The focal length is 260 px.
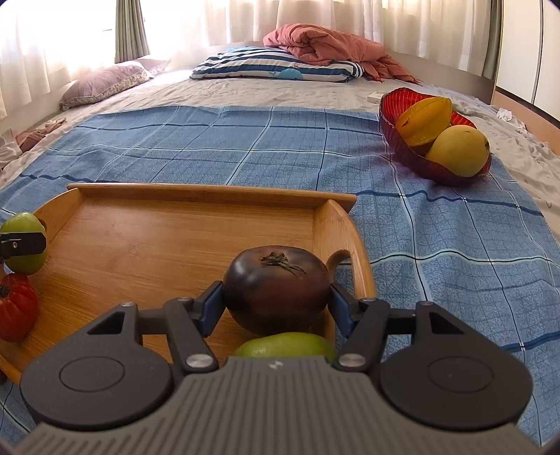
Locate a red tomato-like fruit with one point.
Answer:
(16,308)

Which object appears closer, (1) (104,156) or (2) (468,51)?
(1) (104,156)

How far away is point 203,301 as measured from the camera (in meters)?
0.102

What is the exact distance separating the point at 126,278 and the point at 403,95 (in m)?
0.494

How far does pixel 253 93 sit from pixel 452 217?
2.133 ft

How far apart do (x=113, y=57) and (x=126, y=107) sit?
933mm

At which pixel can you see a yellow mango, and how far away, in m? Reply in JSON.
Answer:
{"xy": [457, 151], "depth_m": 0.285}

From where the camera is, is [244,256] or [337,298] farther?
[244,256]

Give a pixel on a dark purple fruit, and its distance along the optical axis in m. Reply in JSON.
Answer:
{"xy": [277, 291], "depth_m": 0.115}

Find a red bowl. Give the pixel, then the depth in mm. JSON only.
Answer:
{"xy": [406, 151], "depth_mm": 327}

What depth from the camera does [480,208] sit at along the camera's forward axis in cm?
26.6

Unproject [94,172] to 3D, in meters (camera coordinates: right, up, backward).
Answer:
(-0.292, 0.081, -0.339)

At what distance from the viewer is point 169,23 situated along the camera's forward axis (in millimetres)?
1175

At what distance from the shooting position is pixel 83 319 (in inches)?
6.19

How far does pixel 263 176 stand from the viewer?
1.058 ft

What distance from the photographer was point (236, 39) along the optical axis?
1247mm

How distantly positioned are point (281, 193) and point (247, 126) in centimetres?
24.9

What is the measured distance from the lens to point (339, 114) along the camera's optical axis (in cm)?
47.3

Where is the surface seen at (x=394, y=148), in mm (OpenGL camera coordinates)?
(177, 112, -354)

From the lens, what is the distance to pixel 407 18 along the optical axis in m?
0.983

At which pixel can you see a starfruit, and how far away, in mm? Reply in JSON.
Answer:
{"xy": [424, 121], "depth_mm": 339}

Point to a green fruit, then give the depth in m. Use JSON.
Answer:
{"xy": [285, 345], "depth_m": 0.101}
